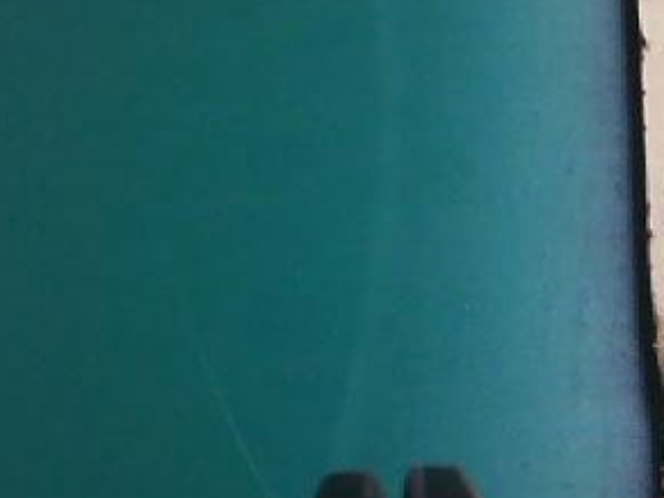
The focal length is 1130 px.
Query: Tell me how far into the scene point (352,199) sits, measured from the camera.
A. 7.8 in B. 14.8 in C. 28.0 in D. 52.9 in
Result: B
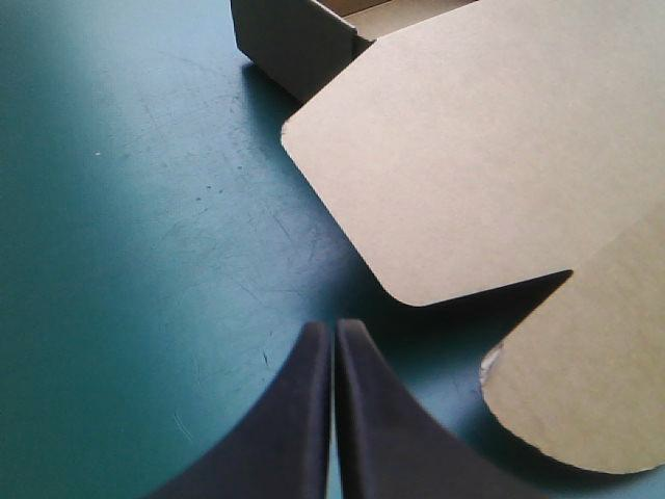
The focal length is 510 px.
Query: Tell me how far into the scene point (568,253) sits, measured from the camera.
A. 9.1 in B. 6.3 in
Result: A
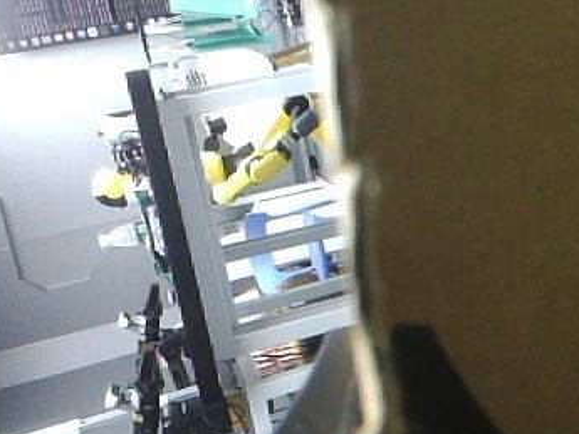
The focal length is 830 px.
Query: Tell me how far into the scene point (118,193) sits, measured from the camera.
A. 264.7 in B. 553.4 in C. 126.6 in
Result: C
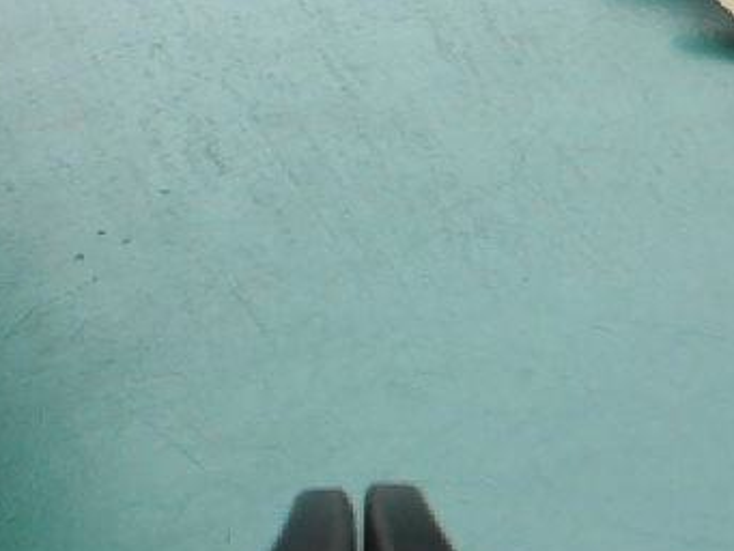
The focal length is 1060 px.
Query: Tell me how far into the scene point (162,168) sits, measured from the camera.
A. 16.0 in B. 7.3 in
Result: A
